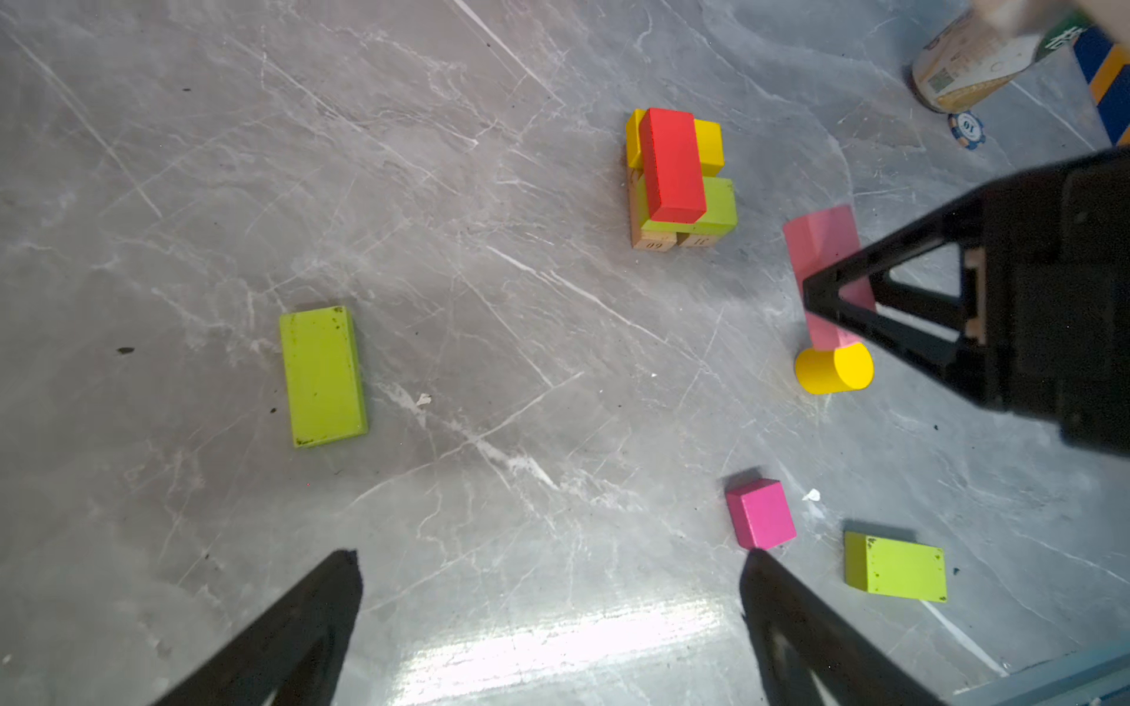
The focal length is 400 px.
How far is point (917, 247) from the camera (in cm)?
13.5
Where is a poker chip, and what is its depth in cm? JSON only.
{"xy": [967, 128], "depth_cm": 36.6}
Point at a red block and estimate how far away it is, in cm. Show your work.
Pixel: (668, 140)
Edges: (665, 109), (679, 222)
Size in the image = √((679 - 665)² + (222 - 109)²) = 114 px
Actual size ≈ 6.3 cm
Depth = focal length × actual size / size in the image = 400 × 6.3 / 114 = 22.1 cm
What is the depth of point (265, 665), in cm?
6.5
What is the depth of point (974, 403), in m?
0.127
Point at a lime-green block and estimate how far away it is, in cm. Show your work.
Pixel: (319, 344)
Edges: (313, 311), (331, 440)
Size in the image = √((331 - 313)² + (440 - 311)²) = 130 px
Actual size ≈ 6.0 cm
Depth = focal length × actual size / size in the image = 400 × 6.0 / 130 = 18.5 cm
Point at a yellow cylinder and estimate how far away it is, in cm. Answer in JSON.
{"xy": [830, 371], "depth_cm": 24.6}
